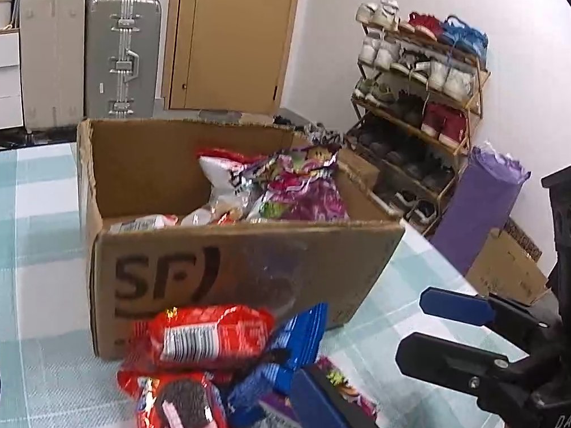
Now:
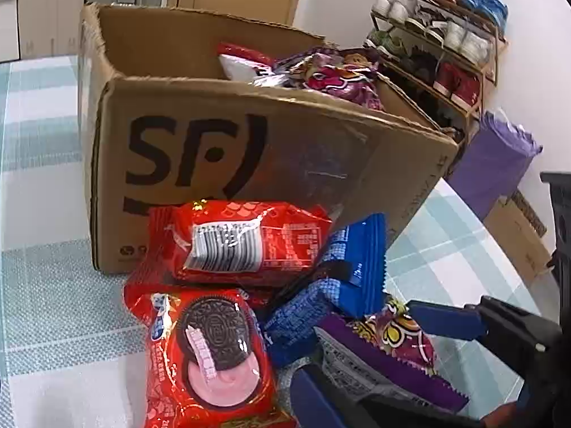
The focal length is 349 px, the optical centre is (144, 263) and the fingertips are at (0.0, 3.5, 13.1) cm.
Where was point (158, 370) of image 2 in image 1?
out of view
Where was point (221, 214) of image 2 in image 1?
[186, 319]
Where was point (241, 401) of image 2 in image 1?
out of view
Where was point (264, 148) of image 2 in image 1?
[219, 267]
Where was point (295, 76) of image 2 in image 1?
[261, 178]
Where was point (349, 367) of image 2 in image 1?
out of view
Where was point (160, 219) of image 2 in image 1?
[140, 326]
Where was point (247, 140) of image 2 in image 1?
[205, 264]
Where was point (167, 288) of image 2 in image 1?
[149, 373]
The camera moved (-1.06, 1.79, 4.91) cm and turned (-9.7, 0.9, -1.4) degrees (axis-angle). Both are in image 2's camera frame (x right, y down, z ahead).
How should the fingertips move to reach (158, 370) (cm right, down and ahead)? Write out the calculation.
Match in image 1: out of view, so can't triangulate
Depth by eye ≈ 12.6 cm
Right of the camera = (x - centre x) · depth / focal length = (158 - 144) · 12.6 / 349 = 0.5 cm
Down from the camera = (y - centre y) · depth / focal length = (370 - 263) · 12.6 / 349 = 3.9 cm
From the fingertips = (right, down, depth) - fingertips = (0.5, 3.9, 12.6) - (0.0, 3.5, 13.1) = (0.5, 0.4, -0.5) cm
Between the fingers? yes
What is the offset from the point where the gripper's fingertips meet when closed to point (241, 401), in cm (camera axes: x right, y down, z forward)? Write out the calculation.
Match in image 1: out of view, so can't triangulate
Depth by eye ≈ 11.8 cm
Right of the camera ≈ 3.6 cm
Down from the camera ≈ 5.1 cm
From the fingertips = (right, down, depth) - fingertips = (3.6, 5.1, 11.8) - (0.0, 3.5, 13.1) = (3.6, 1.6, -1.3) cm
Between the fingers? maybe
